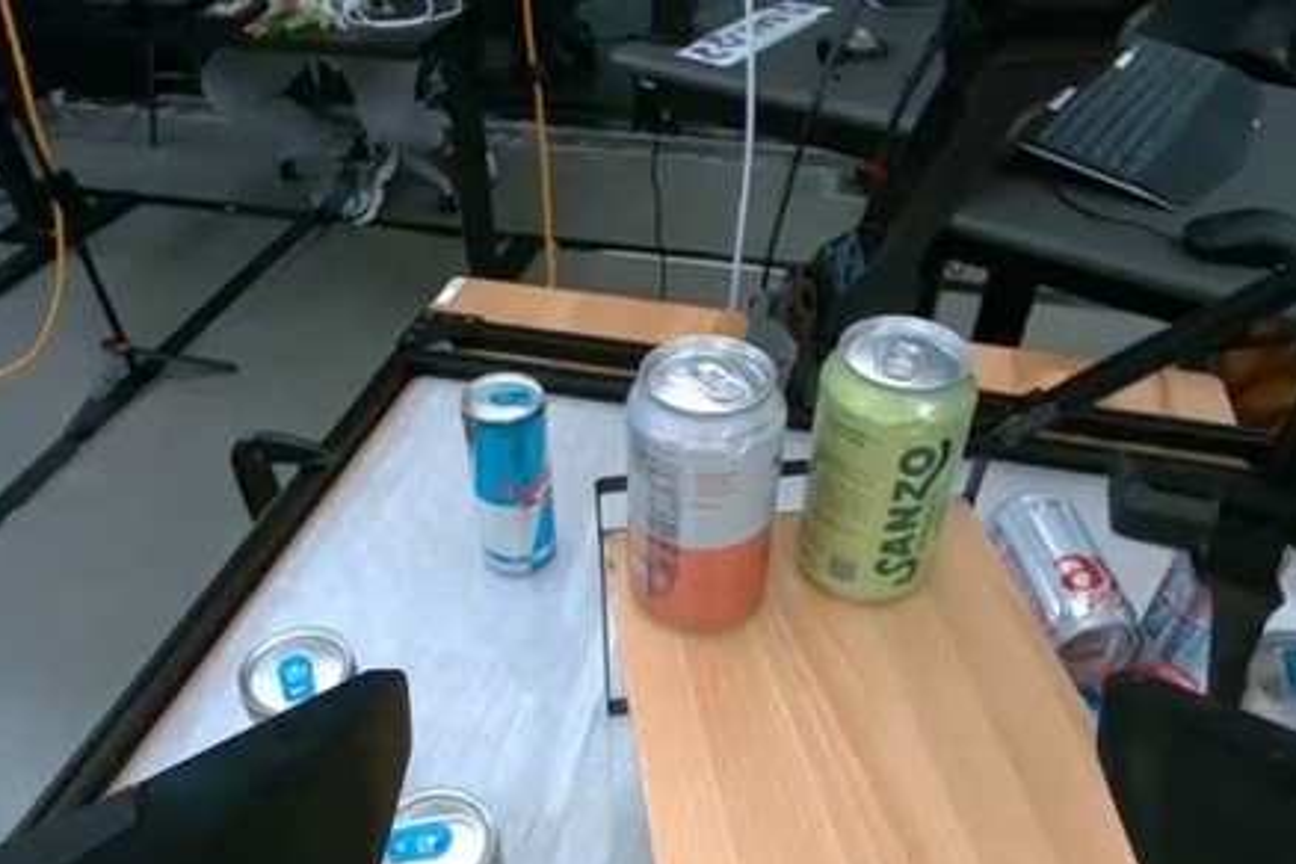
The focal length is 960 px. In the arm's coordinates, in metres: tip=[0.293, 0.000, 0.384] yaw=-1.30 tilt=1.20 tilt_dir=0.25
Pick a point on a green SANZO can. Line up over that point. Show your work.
Green SANZO can: pixel (898, 395)
Where the gripper would land: below the image
Gap right in the image ≈ 0.088 m
Gap up in the image ≈ 0.255 m
Image right, in the arm's axes = (cos(yaw), sin(yaw)) = (cos(-1.30), sin(-1.30)) = (0.267, -0.964)
Image up, in the arm's axes = (-sin(yaw), cos(yaw)) = (0.964, 0.267)
Move = gap right × image right + gap up × image up = 0.088 × (0.267, -0.964) + 0.255 × (0.964, 0.267) = (0.269, -0.017) m
New position = tip + move = (0.293, 0.000) + (0.269, -0.017) = (0.562, -0.017) m
Distance to move = √(0.269² + (-0.017)²) = 0.270 m
Lined up to begin with (within 0.02 m)? 0.270 ≥ 0.02, so no
